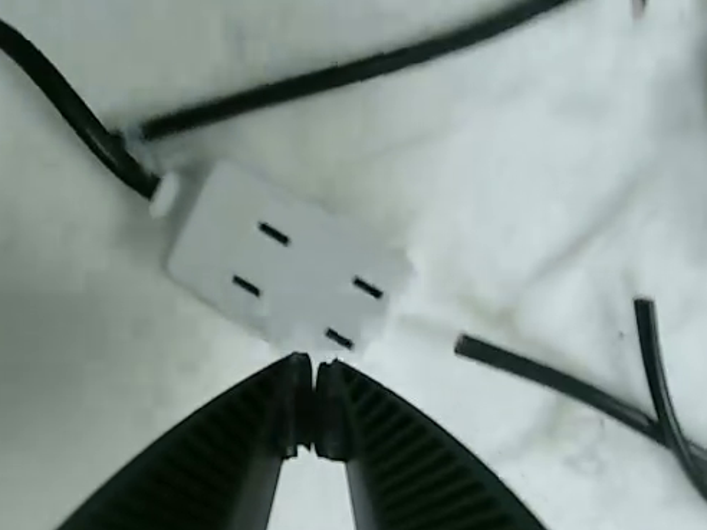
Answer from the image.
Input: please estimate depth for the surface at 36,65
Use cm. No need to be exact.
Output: 14 cm
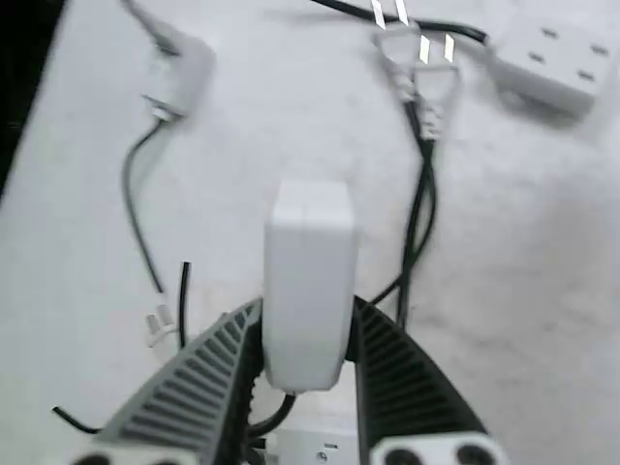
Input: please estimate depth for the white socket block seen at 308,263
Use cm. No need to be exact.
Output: 10 cm
